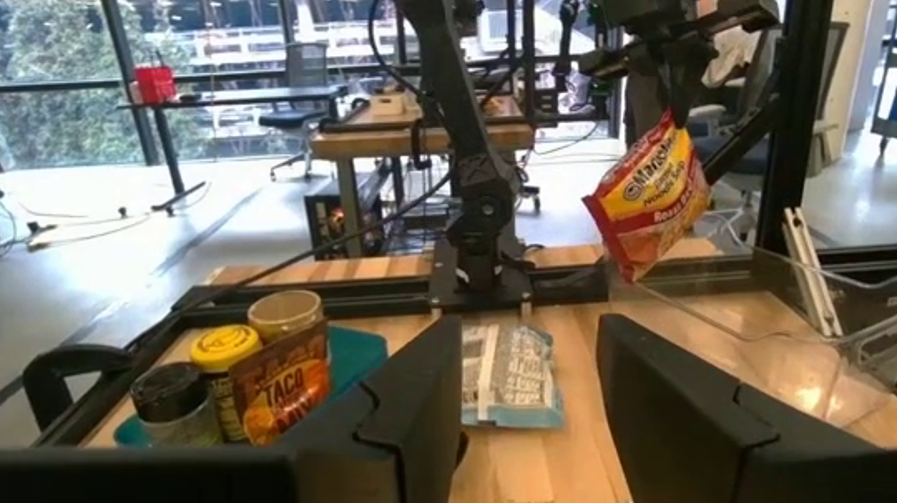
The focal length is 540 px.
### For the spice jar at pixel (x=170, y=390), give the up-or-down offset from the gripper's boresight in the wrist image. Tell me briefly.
Approximately 159 millimeters down.

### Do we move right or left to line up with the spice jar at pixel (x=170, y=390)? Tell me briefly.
That's left.

